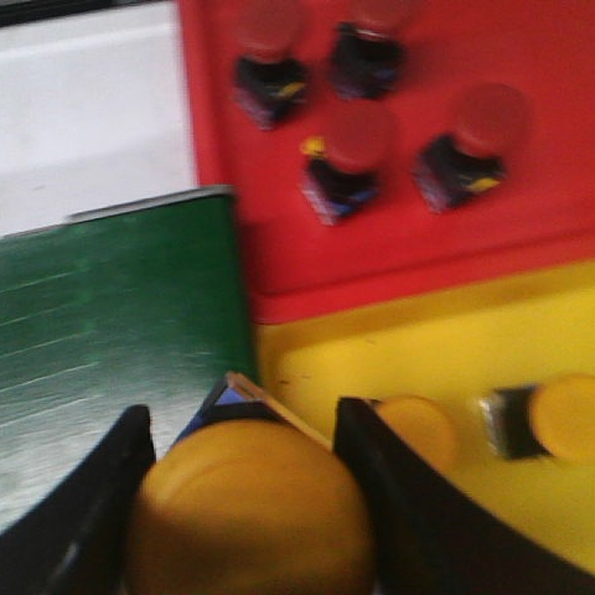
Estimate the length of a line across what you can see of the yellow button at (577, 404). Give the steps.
True size ≈ 3.5 cm
Edge pixels: (577, 374), (577, 461)
Size in the image = 461 - 374 = 87 px
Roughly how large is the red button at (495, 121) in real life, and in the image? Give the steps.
True size ≈ 3.4 cm
Edge pixels: (455, 116), (528, 126)
Size in the image = √((528 - 455)² + (126 - 116)²) = 74 px
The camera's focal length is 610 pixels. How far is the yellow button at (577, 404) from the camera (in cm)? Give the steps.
Distance = focal length × true size / size in the image = 610 × 3.5 / 87 = 24.5 cm
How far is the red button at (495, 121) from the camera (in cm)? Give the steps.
Distance = focal length × true size / size in the image = 610 × 3.4 / 74 = 28.0 cm
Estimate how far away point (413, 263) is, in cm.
34.8
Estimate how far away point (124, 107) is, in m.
0.387
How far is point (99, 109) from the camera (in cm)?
38.8
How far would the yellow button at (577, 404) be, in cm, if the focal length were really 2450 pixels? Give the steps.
Distance = focal length × true size / size in the image = 2450 × 3.5 / 87 = 98.6 cm
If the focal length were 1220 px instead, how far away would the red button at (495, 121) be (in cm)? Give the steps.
Distance = focal length × true size / size in the image = 1220 × 3.4 / 74 = 56.1 cm
